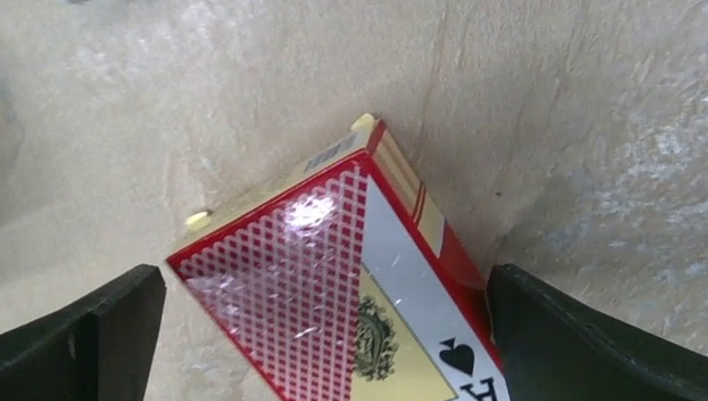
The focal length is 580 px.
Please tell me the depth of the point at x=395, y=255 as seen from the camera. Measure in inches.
5.1 inches
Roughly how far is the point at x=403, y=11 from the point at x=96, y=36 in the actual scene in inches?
3.1 inches
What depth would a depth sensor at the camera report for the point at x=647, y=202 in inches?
5.6 inches
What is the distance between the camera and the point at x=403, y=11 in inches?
5.2 inches
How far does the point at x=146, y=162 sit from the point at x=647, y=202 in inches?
5.2 inches
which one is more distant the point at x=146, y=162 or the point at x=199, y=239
The point at x=146, y=162
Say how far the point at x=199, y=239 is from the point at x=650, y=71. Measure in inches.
4.3 inches
